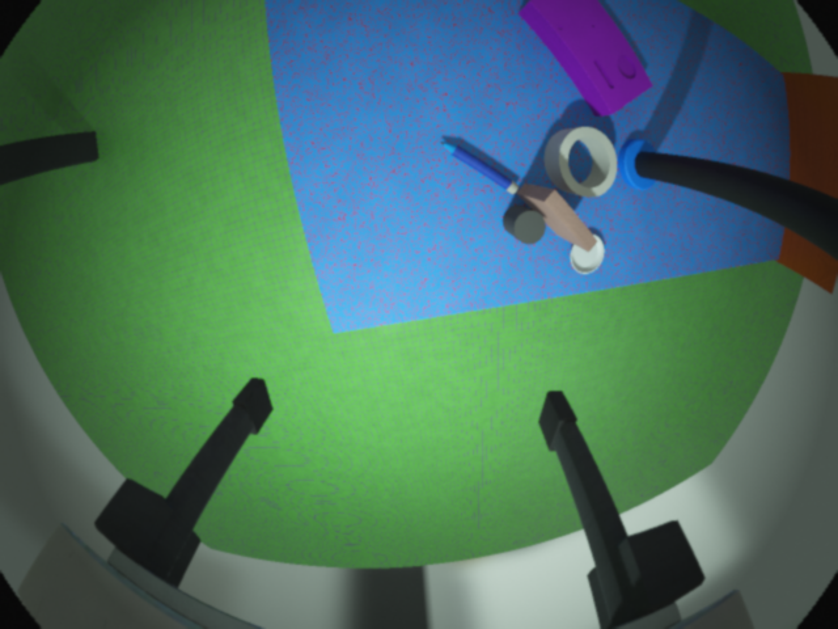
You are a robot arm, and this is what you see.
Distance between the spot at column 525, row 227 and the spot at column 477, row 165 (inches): 4.2
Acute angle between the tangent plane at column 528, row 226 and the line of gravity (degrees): 90
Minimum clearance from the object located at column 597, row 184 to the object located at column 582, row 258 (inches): 2.7
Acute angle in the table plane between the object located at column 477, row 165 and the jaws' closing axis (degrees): 29
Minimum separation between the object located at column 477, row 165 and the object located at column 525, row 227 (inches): 0.8
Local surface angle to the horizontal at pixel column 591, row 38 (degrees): 0
